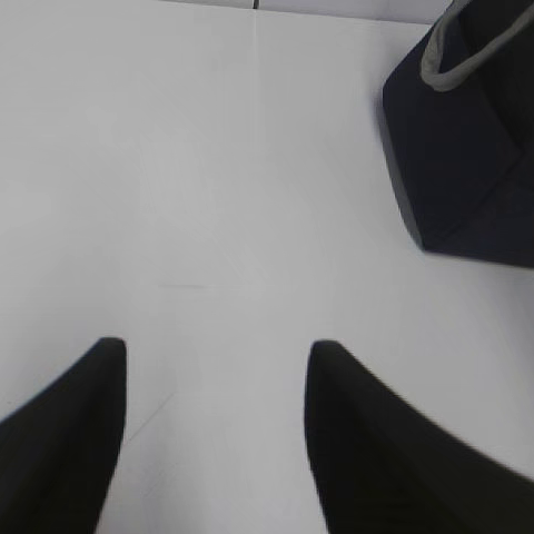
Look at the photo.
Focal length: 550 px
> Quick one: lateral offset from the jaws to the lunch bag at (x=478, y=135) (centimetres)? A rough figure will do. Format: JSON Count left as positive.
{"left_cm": -19}
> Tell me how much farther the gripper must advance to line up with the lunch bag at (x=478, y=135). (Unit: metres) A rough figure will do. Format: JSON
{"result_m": 0.31}
